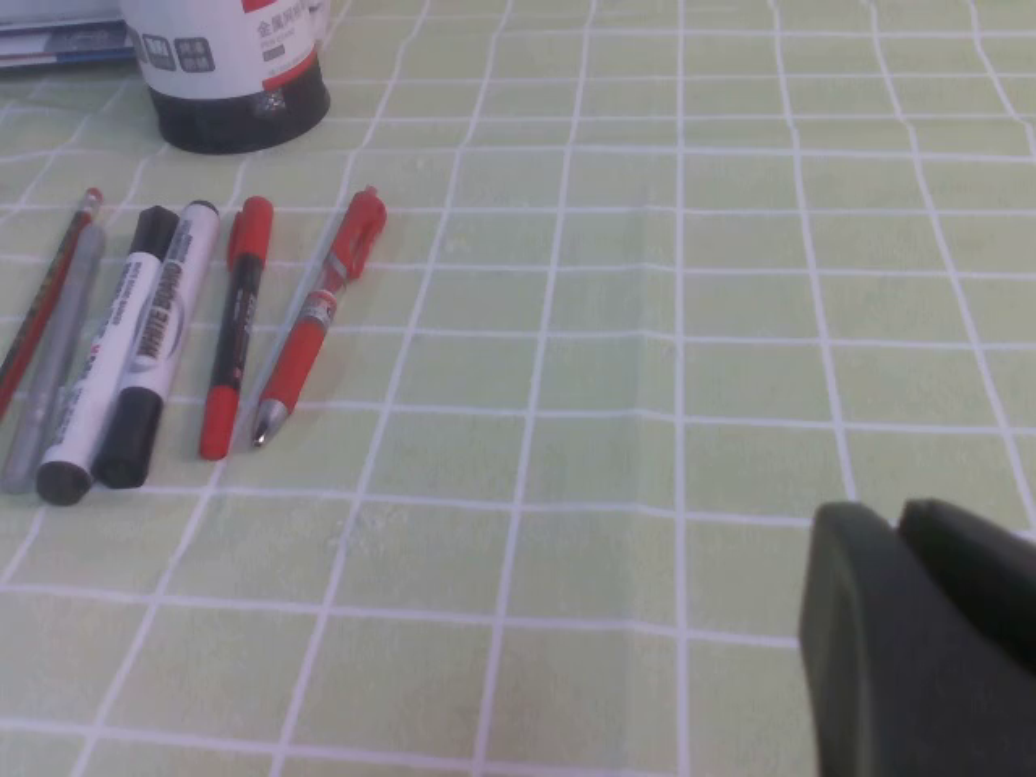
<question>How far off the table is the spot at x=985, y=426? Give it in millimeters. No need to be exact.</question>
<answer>0 mm</answer>
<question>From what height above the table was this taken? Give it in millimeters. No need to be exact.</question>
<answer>218 mm</answer>
